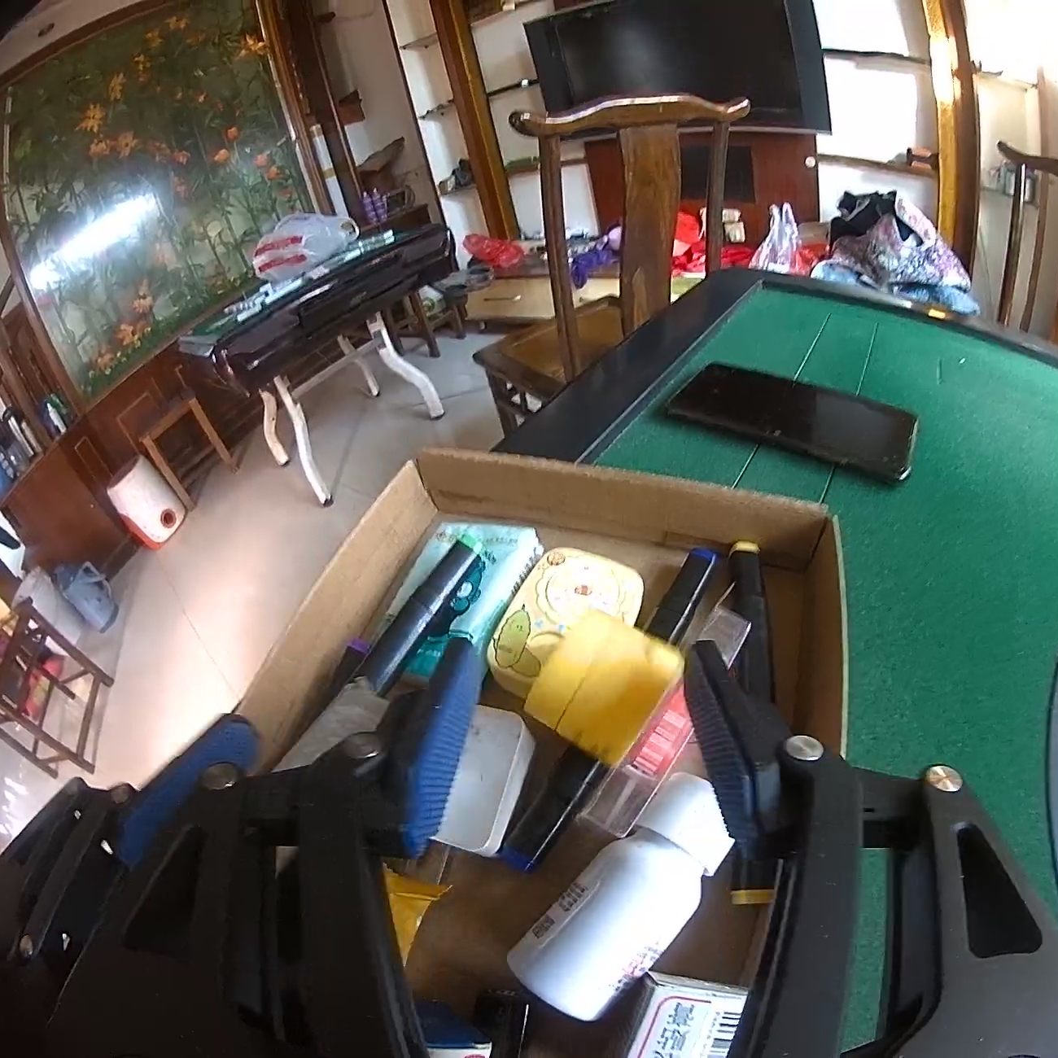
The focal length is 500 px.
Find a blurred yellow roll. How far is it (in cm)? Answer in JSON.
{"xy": [601, 692], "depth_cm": 14.1}
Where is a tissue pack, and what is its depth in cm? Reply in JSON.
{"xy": [487, 553], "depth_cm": 20.1}
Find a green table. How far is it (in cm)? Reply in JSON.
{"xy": [991, 505], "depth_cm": 21.1}
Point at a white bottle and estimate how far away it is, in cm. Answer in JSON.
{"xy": [627, 888], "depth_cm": 10.3}
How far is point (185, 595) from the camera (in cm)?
145.2
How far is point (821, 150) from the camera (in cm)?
134.6
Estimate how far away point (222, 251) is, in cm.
186.9
